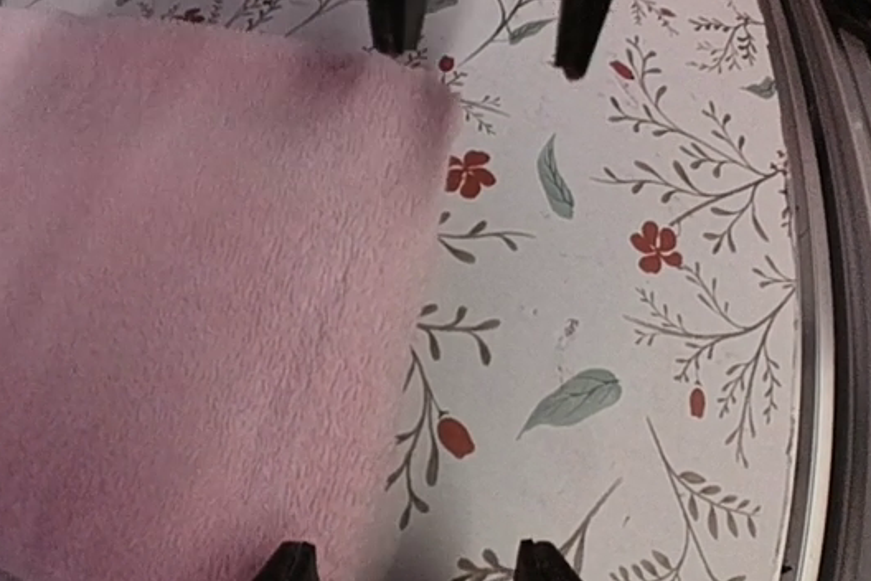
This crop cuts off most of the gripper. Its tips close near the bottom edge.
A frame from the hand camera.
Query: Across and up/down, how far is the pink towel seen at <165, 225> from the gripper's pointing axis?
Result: left 2.7 in, up 1.6 in
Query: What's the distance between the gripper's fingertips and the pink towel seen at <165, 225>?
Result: 4.2 in
